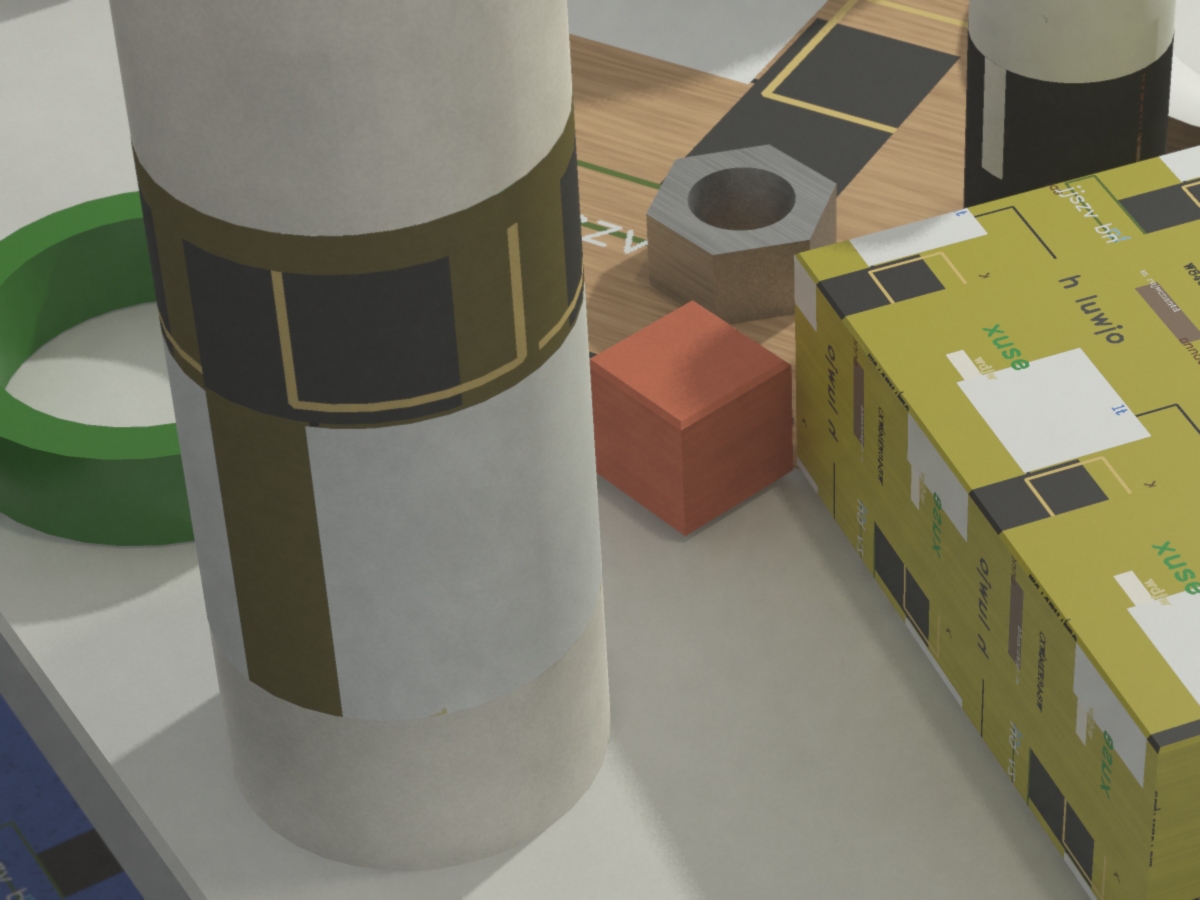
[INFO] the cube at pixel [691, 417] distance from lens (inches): 28.1
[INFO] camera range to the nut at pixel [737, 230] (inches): 32.0
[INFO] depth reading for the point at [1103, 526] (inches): 25.3
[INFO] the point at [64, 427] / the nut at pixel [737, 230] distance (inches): 6.7
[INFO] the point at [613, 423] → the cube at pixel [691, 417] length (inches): 1.0
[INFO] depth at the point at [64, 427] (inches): 28.8
